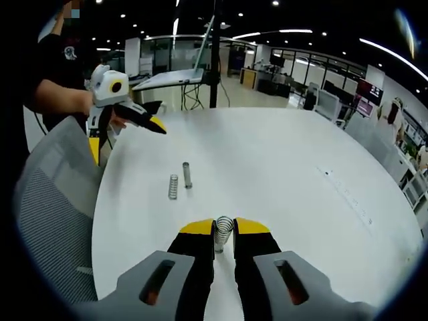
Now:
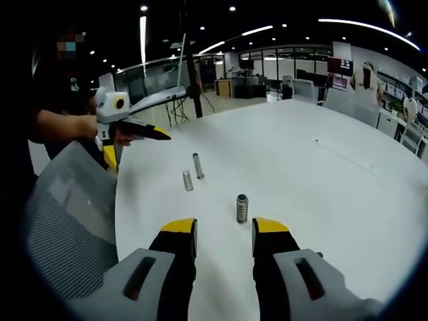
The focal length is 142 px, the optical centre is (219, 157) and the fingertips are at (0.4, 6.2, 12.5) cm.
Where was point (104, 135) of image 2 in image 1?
[94, 122]
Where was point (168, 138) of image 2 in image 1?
[164, 132]
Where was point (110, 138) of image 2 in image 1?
[98, 127]
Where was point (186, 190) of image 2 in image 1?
[169, 198]
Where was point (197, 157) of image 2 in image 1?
[187, 167]
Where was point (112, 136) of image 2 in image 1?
[101, 123]
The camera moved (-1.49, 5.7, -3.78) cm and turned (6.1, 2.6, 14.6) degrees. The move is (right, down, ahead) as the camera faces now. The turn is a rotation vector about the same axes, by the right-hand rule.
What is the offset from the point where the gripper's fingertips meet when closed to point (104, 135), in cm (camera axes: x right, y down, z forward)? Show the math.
In image 1: (94, 122)
Lens distortion: too large to triangulate
Depth ~ 20.5 cm
Right of the camera ~ -22.2 cm
Down from the camera ~ -4.3 cm
From the fingertips = (right, down, depth) - fingertips = (-22.2, -4.3, 20.5) - (0.4, 6.2, 12.5) = (-22.6, -10.5, 8.0) cm
Would the fingertips close on that exact spot? no
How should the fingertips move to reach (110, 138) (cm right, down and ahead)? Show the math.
In image 1: (98, 127)
Lens distortion: too large to triangulate
Depth ~ 20.7 cm
Right of the camera ~ -20.6 cm
Down from the camera ~ -3.6 cm
From the fingertips = (right, down, depth) - fingertips = (-20.6, -3.6, 20.7) - (0.4, 6.2, 12.5) = (-21.0, -9.8, 8.2) cm
Would the fingertips close on that exact spot? no
